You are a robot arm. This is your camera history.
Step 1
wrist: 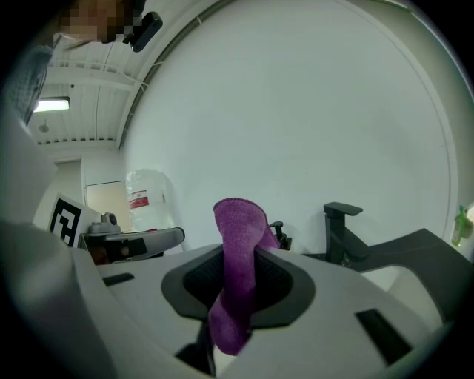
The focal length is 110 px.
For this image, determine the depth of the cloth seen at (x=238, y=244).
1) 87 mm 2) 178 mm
1) 87 mm
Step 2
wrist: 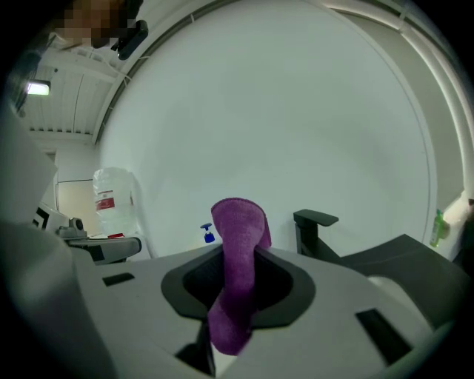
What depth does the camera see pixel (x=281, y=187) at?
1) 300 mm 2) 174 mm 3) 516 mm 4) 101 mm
1) 300 mm
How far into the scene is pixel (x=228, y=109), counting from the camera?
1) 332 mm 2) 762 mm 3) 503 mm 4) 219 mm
1) 332 mm
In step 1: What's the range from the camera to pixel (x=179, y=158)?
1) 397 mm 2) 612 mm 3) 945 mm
2) 612 mm
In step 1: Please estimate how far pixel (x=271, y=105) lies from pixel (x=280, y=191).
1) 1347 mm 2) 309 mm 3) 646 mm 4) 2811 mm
2) 309 mm
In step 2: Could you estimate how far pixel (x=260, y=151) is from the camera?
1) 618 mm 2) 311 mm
2) 311 mm
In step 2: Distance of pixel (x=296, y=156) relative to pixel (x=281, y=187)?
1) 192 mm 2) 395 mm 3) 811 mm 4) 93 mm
4) 93 mm
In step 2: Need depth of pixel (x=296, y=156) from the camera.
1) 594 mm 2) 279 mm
2) 279 mm
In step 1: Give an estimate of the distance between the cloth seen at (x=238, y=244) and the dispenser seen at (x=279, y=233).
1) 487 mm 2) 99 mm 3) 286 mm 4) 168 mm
3) 286 mm
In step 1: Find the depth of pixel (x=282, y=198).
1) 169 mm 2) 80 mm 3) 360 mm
3) 360 mm
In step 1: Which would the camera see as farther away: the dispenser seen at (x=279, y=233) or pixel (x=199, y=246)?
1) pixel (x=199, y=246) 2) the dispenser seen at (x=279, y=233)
1) pixel (x=199, y=246)
